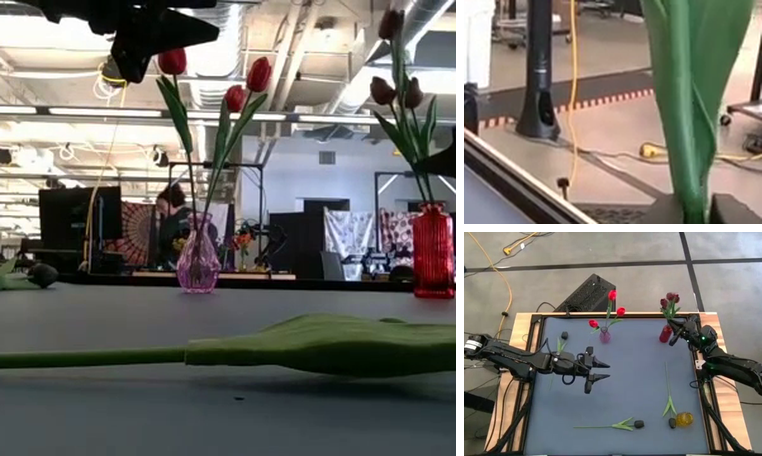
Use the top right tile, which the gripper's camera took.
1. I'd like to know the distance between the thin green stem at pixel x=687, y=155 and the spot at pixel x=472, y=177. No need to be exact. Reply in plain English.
About 0.4 metres.
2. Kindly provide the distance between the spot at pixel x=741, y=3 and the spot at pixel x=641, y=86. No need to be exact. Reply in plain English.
Roughly 3.7 metres.
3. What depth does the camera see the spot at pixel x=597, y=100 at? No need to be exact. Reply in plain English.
Roughly 3.5 metres.
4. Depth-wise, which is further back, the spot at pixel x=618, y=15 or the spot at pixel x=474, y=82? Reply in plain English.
The spot at pixel x=618, y=15 is further.
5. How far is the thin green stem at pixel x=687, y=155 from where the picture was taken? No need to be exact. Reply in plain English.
The depth is 0.1 metres.
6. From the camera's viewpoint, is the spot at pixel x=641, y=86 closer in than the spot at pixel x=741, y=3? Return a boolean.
false
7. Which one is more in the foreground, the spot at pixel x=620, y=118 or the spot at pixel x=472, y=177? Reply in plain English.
Should be the spot at pixel x=472, y=177.
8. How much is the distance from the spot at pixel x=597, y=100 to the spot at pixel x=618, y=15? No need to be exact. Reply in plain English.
It comes to 2.5 metres.
